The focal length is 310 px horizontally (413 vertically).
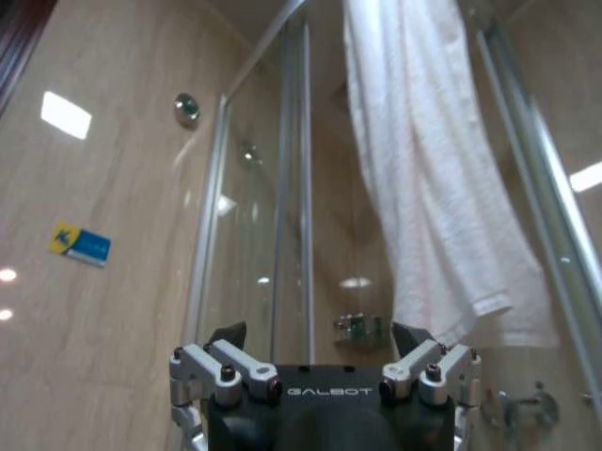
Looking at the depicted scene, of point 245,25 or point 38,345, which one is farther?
point 245,25

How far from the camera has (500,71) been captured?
0.865 metres

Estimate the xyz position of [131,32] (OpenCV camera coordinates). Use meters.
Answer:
(-0.582, -0.499, 1.034)

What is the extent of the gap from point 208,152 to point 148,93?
0.236 meters

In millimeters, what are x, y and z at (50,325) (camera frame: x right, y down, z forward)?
(-564, 162, 681)

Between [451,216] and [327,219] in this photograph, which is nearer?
[451,216]

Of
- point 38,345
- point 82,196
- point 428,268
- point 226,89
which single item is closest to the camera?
point 428,268

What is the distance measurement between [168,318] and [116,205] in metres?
0.277

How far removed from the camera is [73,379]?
681mm

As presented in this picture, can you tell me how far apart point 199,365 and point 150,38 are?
1.205 meters

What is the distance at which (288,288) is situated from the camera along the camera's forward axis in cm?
63.5

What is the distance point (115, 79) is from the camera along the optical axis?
95.3 cm

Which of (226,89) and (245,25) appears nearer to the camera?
(226,89)

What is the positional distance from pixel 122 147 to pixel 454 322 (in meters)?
0.933

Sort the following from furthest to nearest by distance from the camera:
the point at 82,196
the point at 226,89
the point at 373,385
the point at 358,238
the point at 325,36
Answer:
1. the point at 358,238
2. the point at 226,89
3. the point at 325,36
4. the point at 82,196
5. the point at 373,385

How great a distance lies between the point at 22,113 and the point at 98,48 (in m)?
0.280

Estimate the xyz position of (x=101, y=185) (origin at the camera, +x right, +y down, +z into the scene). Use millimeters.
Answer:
(-555, -90, 839)

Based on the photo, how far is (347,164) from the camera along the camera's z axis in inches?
70.18

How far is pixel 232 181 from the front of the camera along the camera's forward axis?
1084 millimetres

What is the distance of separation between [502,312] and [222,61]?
1.263 m

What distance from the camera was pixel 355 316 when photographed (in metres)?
1.458

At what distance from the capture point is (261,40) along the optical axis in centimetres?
107.7

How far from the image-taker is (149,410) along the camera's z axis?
29.87 inches
